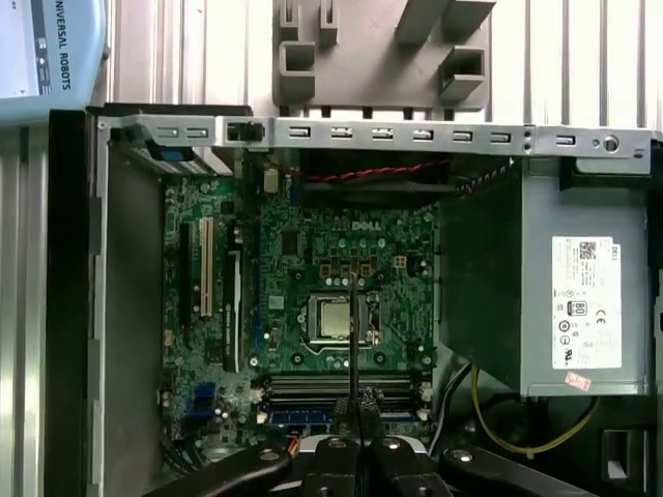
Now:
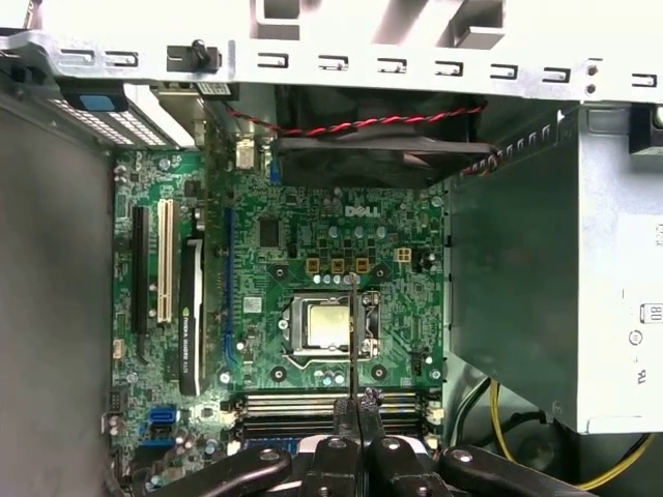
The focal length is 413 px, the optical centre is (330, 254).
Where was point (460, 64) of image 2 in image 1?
[431, 131]
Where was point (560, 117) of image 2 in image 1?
[511, 162]
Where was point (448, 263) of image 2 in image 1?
[437, 268]
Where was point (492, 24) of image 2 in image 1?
[474, 71]
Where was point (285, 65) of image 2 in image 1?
[308, 135]
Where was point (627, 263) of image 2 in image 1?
[558, 271]
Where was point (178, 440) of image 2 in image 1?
[217, 411]
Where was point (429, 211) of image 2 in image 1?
[421, 225]
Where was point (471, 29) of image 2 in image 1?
[455, 76]
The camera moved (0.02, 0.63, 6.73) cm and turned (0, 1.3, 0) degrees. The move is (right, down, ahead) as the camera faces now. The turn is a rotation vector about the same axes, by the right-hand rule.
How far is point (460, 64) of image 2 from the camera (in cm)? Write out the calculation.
Match in image 1: (431, 131)
Lens distortion: small
Without the rotation = (431, 131) rotated by (0, -1.3, 0) degrees = (421, 132)
Shift in y = 132 - 64 = 68 px
Pixels from centre = 132 - 254 = -122 px
Depth = (focal length * move down - pixels from centre * move ahead) / shift = (413 * 0.63 - (-122) * 6.73) / 68 = (260.19 - (-821.06)) / 68 = 1081.25 / 68 = 15.9 cm
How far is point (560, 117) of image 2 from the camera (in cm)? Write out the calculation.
Match in image 1: (511, 162)
Lens distortion: small
Without the rotation = (511, 162) rotated by (0, -1.3, 0) degrees = (500, 163)
Shift in x = 500 - 560 = -60 px
Pixels from centre = 500 - 330 = 170 px
Depth = (focal length * move right - pixels from centre * move ahead) / shift = (413 * 0.02 - 170 * 6.73) / (-60) = (8.26 - 1144.1) / (-60) = -1135.84 / (-60) = 18.9 cm
